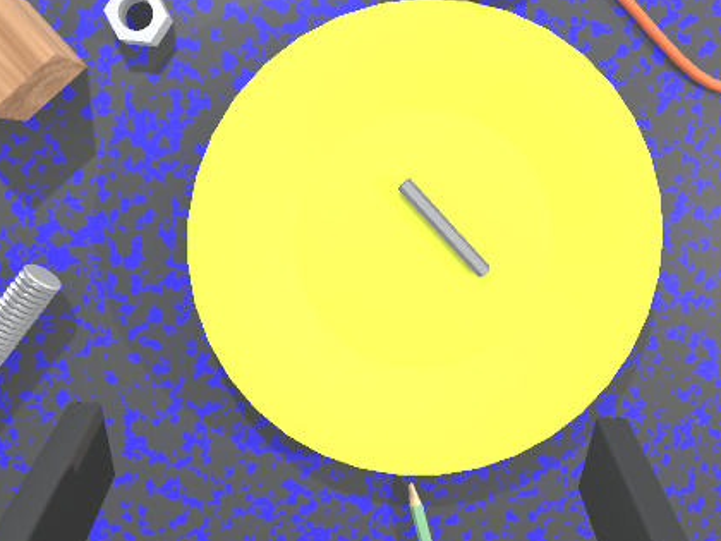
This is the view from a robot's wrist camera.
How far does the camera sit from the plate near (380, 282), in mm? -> 343 mm
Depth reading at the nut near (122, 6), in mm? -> 303 mm
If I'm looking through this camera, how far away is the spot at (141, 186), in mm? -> 328 mm
